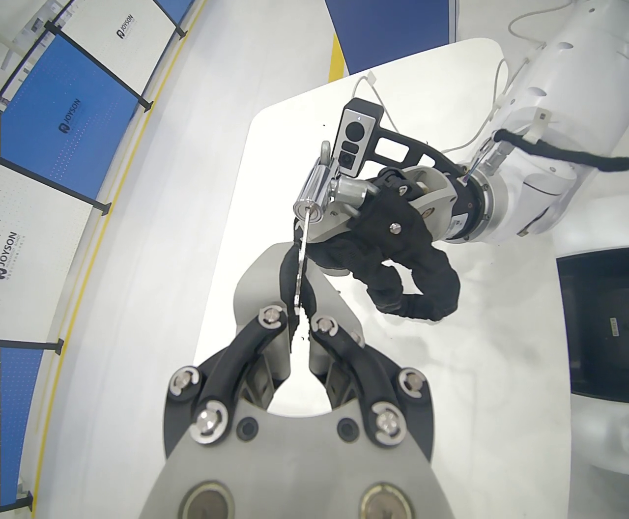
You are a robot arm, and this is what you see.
Tell me the distance from the camera to point (437, 342). Estimated at 0.313 m.
Which is closer to the camera if you compare point (95, 23) and point (362, 81)? Point (362, 81), it seems.
Need depth of point (225, 120) from the camera. It's 1.893 m away.
From the camera, how far is point (494, 23)? Its depth is about 1.123 m.
what depth is point (100, 122) at Maybe 2.328 m.
What depth does the camera see point (533, 285) at? Estimated at 0.284 m.
